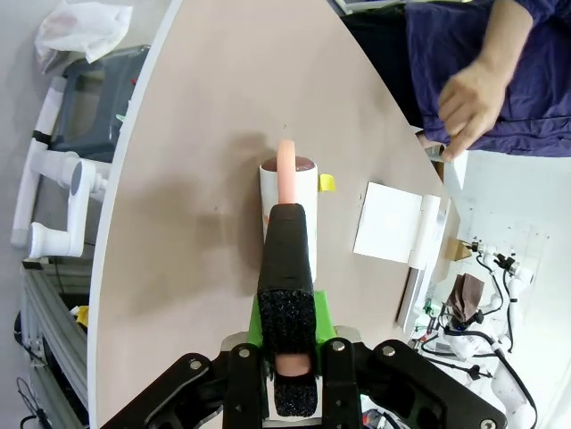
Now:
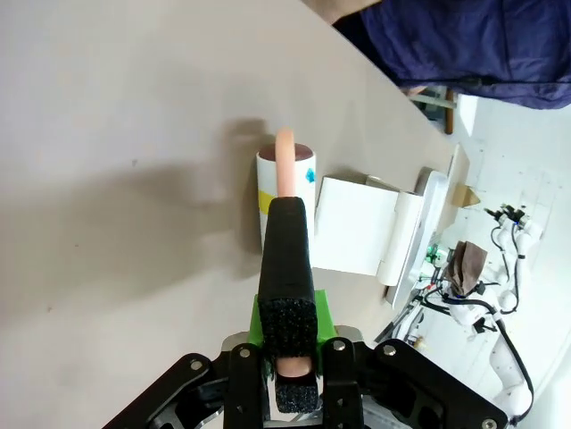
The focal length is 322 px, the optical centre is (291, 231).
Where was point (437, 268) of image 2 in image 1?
[433, 318]
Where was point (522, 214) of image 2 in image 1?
[512, 261]
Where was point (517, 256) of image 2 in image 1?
[510, 301]
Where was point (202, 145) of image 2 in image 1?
[314, 131]
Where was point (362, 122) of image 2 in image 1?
[391, 149]
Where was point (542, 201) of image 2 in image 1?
[531, 253]
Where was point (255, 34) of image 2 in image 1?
[343, 69]
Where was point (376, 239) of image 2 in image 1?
[406, 233]
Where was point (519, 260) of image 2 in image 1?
[512, 304]
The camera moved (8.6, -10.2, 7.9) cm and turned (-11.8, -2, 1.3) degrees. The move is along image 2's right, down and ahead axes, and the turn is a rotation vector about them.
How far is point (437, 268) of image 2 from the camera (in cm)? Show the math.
Same point in image 1: (433, 318)
Lens distortion: too large to triangulate
Depth ~ 209.9 cm
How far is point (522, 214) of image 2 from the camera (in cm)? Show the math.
Same point in image 1: (512, 261)
Lens distortion: too large to triangulate
Depth ~ 183.0 cm
